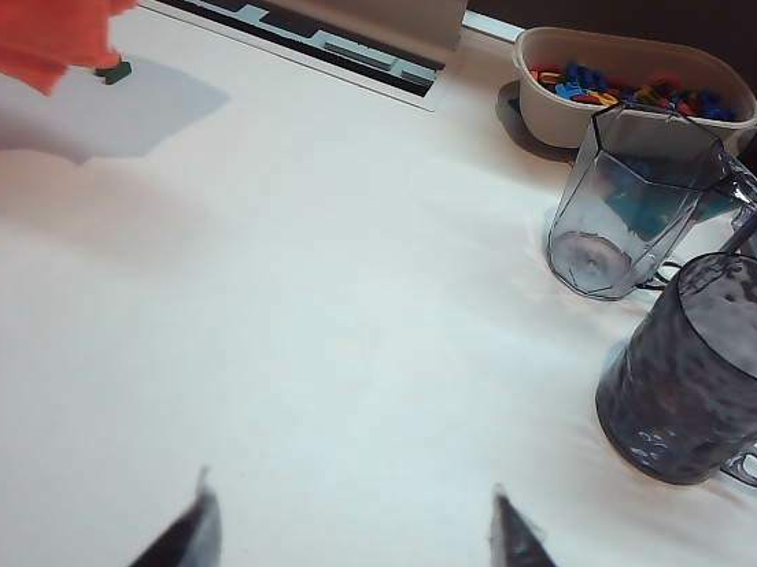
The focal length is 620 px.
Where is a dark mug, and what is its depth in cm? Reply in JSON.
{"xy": [735, 347], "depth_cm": 32.7}
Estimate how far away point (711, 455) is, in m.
0.298
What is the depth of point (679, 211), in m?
0.340
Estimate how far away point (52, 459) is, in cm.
28.0
